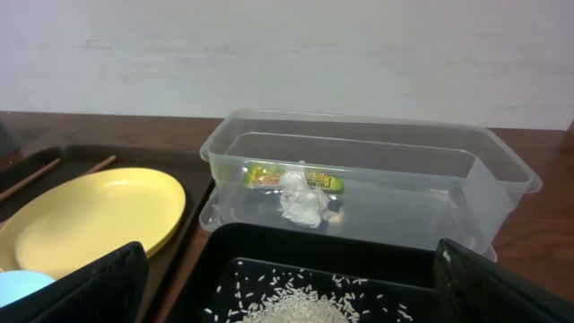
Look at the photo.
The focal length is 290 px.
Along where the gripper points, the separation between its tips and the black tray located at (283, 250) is 6 inches.
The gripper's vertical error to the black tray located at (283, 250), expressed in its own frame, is 5 inches down.
